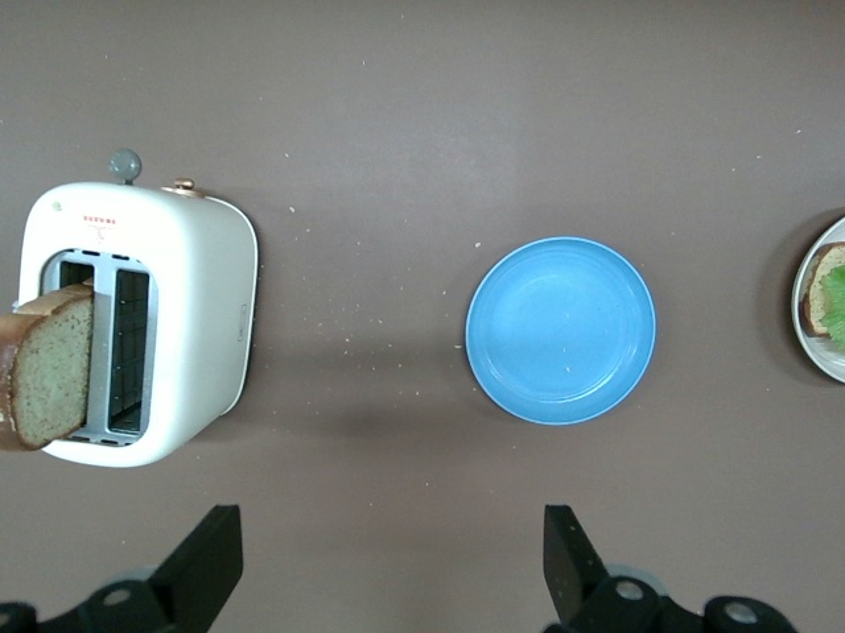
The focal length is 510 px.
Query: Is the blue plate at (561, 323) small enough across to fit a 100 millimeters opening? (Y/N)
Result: N
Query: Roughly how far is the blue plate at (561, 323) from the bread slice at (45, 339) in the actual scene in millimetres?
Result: about 450 millimeters
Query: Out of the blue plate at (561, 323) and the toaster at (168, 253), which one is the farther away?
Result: the blue plate
